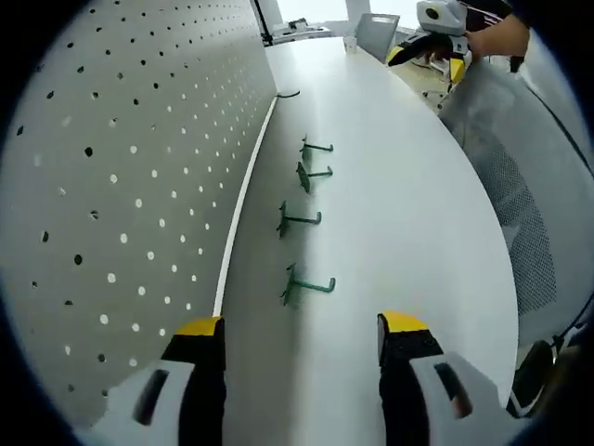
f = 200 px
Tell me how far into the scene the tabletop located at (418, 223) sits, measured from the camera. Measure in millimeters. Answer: about 189 mm
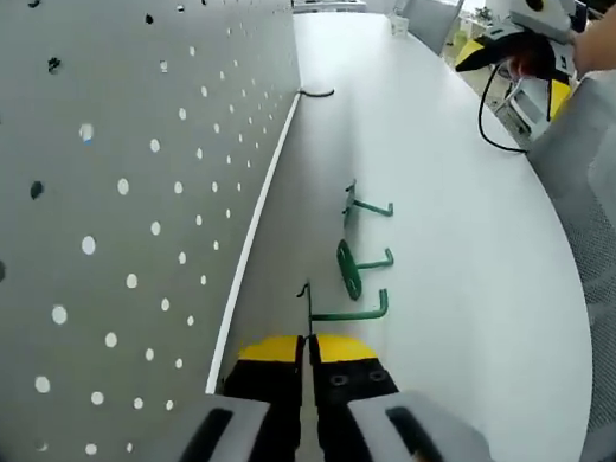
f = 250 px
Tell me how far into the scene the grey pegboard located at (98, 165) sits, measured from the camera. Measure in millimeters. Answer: about 60 mm
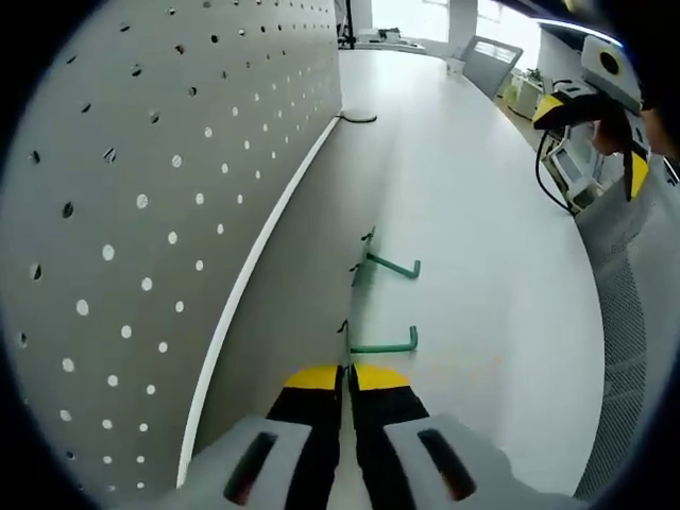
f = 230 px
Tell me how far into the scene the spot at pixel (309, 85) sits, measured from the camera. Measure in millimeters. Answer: about 180 mm
